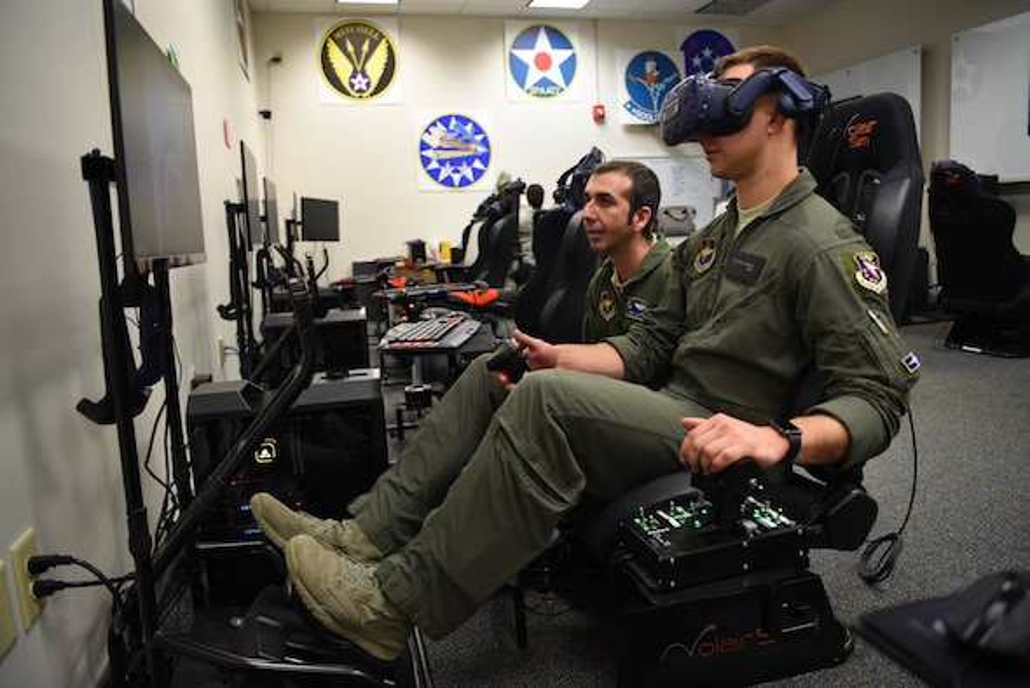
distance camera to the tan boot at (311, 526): 1.54m
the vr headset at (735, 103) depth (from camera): 1.53m
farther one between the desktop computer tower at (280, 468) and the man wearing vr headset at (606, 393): the desktop computer tower
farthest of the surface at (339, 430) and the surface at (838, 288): the surface at (339, 430)
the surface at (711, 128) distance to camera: 1.56m
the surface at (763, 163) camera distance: 1.64m
